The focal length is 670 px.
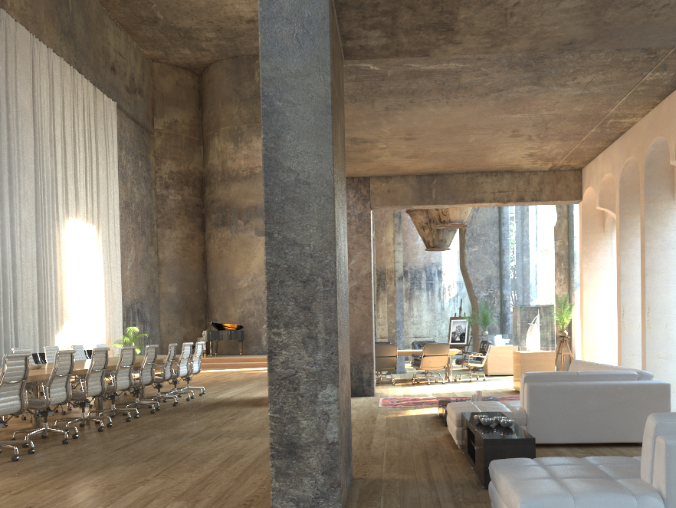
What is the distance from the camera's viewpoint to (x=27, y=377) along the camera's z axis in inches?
264

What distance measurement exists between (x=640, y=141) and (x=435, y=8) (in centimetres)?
552

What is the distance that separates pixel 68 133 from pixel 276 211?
1691cm

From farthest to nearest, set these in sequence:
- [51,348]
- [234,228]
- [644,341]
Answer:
[234,228] > [51,348] > [644,341]

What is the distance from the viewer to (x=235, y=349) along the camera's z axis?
25636 mm

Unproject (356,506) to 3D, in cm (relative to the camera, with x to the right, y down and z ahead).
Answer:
(12, 166, 428)

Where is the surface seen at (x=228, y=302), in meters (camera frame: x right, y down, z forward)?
(-4.22, 1.88, 26.00)

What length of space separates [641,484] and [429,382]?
1140 centimetres

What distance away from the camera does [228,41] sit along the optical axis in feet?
83.6

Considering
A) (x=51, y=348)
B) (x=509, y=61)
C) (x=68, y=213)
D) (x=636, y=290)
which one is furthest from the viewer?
(x=68, y=213)

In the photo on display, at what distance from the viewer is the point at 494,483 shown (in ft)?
12.3

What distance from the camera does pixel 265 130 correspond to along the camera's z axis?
14.2ft

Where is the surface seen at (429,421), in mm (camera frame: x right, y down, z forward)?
(1150, 2092, 8239)

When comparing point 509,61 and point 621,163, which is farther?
point 621,163

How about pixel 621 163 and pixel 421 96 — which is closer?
pixel 421 96

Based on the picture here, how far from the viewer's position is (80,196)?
779 inches

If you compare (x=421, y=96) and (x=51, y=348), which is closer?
(x=421, y=96)

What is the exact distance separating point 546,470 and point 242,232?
23.0 m

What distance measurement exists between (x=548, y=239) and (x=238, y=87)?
21659mm

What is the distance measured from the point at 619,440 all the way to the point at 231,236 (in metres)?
21.2

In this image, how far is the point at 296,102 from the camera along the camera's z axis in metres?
4.33

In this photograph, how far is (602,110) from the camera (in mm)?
8695

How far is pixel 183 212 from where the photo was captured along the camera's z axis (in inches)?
1066
